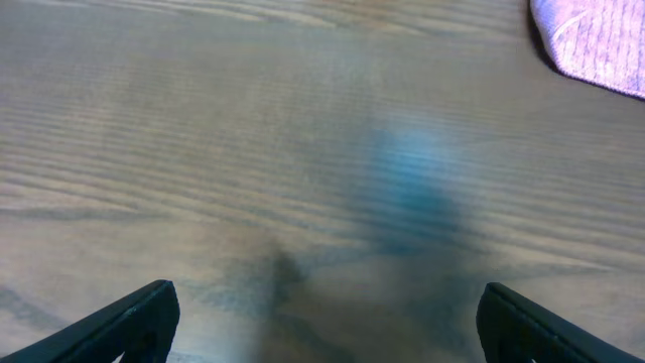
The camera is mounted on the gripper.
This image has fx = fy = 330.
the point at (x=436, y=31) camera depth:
11 in.
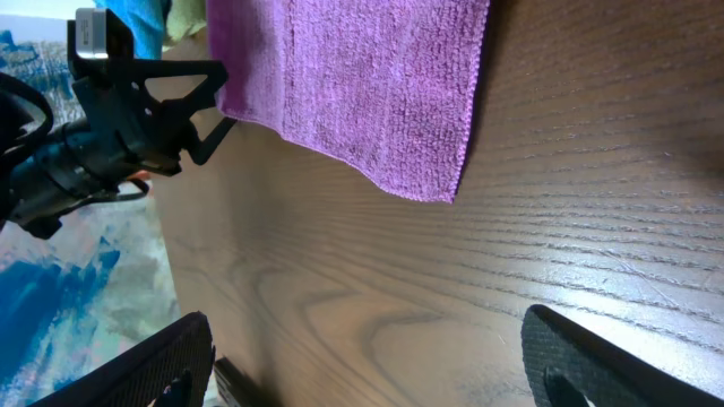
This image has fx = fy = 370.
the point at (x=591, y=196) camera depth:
5 in.
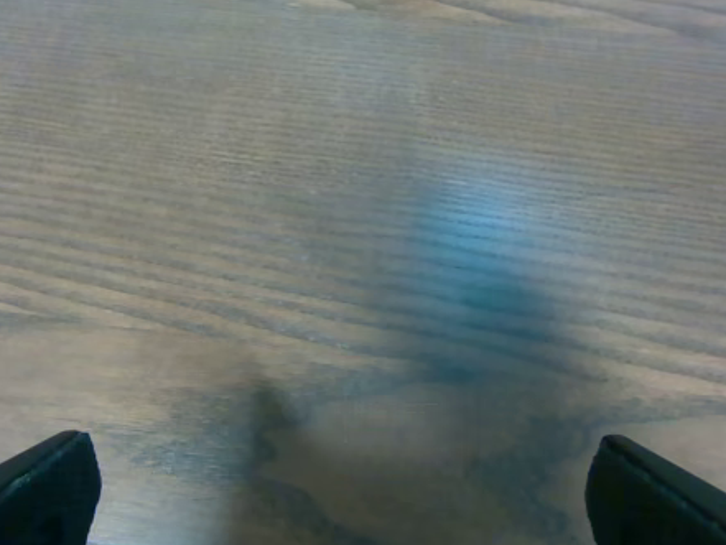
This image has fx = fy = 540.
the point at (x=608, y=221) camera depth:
8 in.
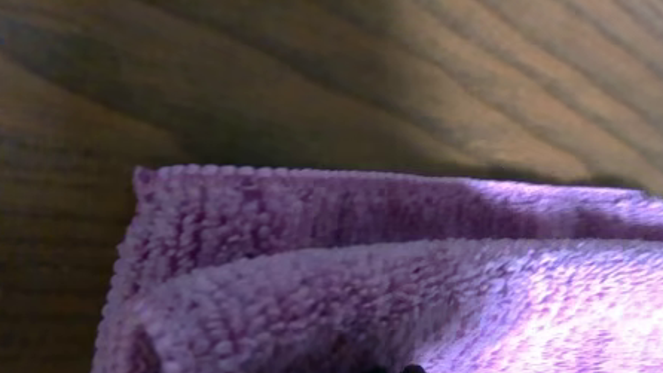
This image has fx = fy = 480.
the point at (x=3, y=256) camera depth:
3 in.
